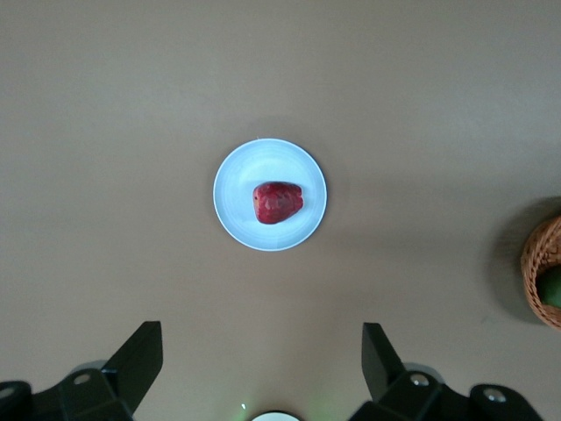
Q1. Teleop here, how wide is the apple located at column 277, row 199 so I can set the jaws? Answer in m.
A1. 0.083 meters

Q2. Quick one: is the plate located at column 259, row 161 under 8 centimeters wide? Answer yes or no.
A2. no

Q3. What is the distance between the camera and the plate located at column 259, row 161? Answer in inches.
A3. 23.7 inches

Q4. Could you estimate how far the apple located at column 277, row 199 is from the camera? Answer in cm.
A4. 54.8 centimeters

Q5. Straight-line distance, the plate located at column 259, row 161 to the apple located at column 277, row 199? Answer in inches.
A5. 3.7 inches

